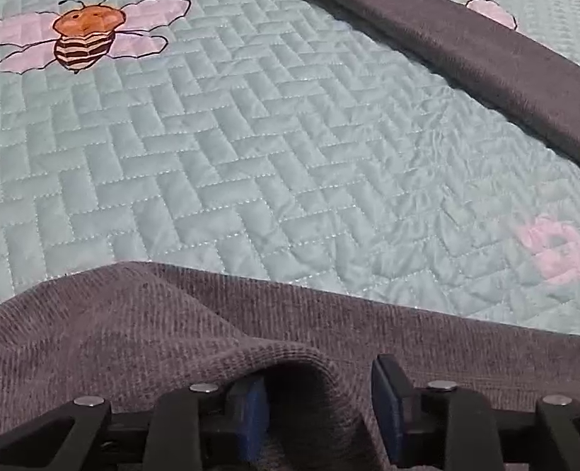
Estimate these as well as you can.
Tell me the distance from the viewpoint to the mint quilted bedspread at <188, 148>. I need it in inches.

10.5in

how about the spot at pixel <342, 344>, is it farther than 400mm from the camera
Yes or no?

No

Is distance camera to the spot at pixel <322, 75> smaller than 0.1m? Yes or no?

No

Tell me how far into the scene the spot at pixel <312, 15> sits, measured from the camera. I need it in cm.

38.8cm

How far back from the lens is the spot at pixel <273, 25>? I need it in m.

0.367m

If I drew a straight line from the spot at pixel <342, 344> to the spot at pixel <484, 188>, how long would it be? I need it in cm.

15.0cm

